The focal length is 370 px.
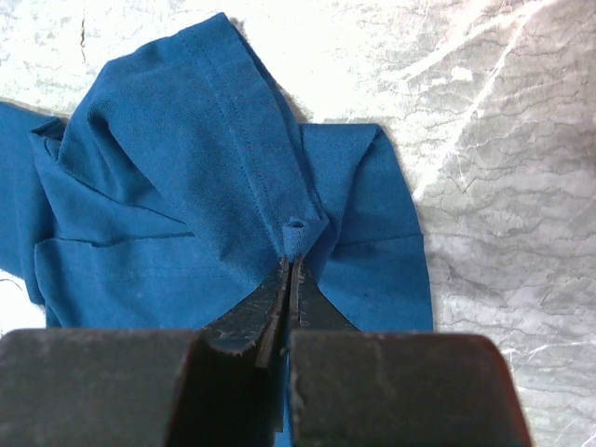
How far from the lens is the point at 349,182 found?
0.170 metres

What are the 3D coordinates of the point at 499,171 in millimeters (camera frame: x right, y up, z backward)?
(86, 22, -161)

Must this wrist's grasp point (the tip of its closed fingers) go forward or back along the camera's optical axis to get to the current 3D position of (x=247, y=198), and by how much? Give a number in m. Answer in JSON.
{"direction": "forward", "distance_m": 0.025}

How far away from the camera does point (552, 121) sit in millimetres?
151

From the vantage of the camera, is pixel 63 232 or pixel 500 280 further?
pixel 63 232

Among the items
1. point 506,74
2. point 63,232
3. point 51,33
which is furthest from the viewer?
point 63,232

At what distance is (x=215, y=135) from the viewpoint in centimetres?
17.1

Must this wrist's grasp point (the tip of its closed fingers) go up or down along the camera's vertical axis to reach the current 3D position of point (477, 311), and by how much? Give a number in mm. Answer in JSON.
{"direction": "down", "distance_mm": 26}

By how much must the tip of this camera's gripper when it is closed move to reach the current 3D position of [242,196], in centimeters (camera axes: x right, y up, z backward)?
(-2.5, 3.1, -2.5)

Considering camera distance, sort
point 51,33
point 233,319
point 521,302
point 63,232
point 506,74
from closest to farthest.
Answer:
point 233,319
point 506,74
point 521,302
point 51,33
point 63,232

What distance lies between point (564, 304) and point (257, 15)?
19.7 cm

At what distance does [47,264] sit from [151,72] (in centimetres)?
14.7

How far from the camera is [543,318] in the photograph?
0.172 m

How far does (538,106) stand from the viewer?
15.1 centimetres

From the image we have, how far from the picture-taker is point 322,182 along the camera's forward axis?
17.3cm

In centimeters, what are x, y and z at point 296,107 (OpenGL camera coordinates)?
(-0.4, 5.5, -17.7)

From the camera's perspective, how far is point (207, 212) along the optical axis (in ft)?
0.564

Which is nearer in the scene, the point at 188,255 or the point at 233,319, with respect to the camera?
the point at 233,319

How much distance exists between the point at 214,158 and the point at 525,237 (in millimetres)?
148

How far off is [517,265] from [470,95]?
8.1 cm

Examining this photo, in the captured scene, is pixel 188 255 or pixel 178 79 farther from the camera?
pixel 188 255

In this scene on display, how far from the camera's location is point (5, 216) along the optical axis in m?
0.239

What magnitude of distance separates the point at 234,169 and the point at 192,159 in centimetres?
2.0

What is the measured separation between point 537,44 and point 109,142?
0.638 ft

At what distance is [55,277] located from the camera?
0.768 feet

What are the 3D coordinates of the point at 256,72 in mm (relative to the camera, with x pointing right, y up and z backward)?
(-23, 70, -172)

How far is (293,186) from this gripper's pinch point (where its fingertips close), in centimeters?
4.1
